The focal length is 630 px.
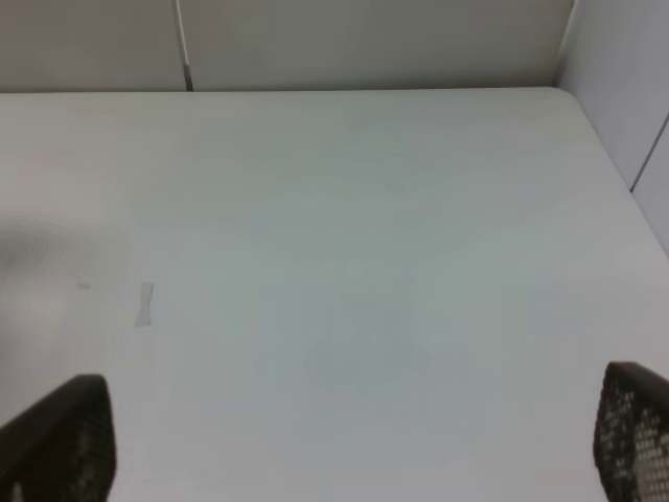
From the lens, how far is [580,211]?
566mm

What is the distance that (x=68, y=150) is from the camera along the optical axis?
597 millimetres

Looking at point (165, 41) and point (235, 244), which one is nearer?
point (235, 244)

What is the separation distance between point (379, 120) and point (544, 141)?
0.164 metres

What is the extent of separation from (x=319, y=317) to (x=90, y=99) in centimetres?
36.9

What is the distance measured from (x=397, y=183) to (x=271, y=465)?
28.9 centimetres

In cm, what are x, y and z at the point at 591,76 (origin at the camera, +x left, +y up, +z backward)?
(-26.6, 18.4, -67.3)

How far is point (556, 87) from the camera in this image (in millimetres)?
751

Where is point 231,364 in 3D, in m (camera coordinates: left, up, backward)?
(0.072, -0.077, -0.438)

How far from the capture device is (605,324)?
1.567ft

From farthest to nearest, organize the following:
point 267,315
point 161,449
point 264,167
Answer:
1. point 264,167
2. point 267,315
3. point 161,449

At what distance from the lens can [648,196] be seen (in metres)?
0.567

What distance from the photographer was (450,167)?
60.1 centimetres

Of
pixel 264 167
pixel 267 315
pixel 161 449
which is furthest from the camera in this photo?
pixel 264 167

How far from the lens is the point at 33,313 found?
458 millimetres

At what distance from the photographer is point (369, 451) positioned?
39.9 centimetres

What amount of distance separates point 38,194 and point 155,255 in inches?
5.06

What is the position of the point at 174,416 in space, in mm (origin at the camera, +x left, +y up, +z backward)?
(104, -105, -409)

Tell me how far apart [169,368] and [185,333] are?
0.030m

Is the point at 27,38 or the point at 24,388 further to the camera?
the point at 27,38

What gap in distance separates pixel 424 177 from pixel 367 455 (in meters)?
0.281

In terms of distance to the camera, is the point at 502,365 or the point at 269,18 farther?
the point at 269,18

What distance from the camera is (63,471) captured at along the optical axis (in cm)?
9.0
